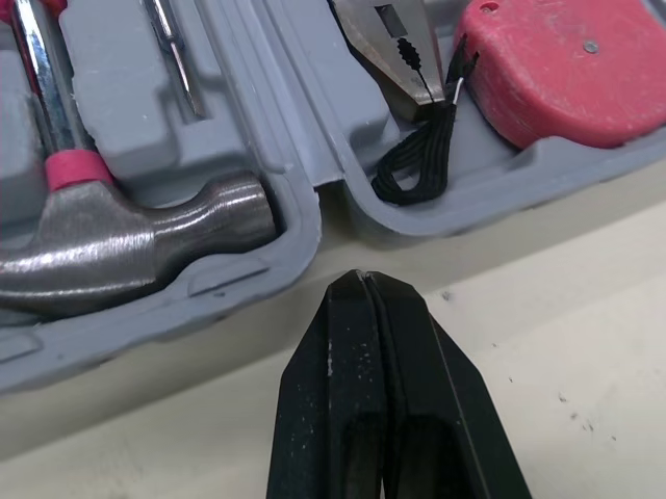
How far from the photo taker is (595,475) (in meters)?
0.093

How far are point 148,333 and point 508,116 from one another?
0.337 ft

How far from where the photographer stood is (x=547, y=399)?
0.098m

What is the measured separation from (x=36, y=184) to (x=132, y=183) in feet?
0.062

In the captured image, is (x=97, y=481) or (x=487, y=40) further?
(x=487, y=40)

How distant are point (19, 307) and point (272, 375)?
0.168 ft

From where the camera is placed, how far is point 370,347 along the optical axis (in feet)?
0.219

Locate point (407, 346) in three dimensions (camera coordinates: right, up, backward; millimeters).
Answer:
(12, -16, -67)

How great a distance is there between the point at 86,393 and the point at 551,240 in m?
0.120

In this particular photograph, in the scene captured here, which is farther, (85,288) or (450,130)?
(450,130)

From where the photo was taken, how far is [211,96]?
0.098m

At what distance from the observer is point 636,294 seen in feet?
0.360

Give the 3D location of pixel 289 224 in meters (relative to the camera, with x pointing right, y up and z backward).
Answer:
(-0.010, 0.006, -0.085)

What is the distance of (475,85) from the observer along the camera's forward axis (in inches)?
4.53

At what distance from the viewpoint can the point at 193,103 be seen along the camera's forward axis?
9.7 centimetres

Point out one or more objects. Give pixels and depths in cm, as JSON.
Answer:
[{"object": "hammer", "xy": [135, 251], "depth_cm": 8.1}, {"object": "red tape measure", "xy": [562, 61], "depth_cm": 10.8}]

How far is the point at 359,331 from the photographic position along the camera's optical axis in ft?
0.231
